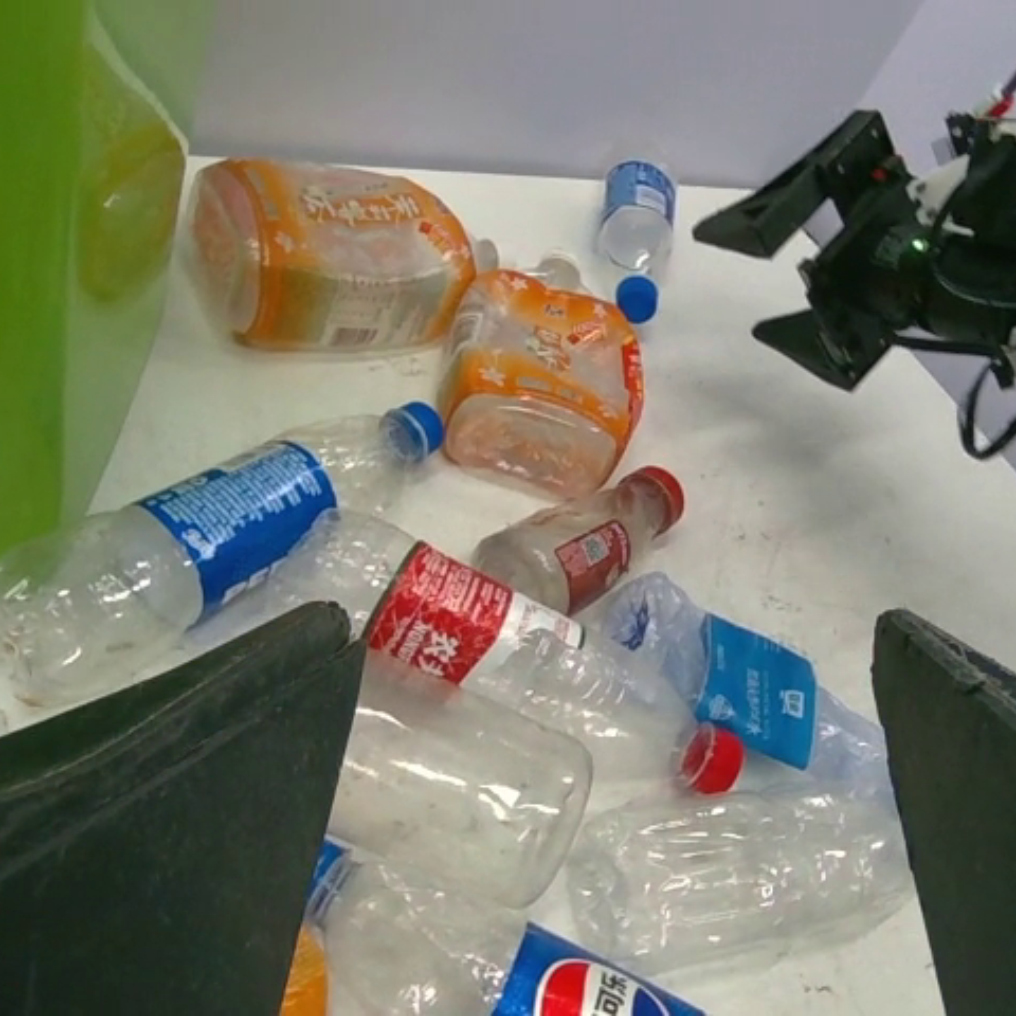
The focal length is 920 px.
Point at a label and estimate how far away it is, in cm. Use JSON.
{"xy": [244, 509], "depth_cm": 38.8}
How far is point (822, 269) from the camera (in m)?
0.520
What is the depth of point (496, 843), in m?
0.376
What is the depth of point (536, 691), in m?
0.397
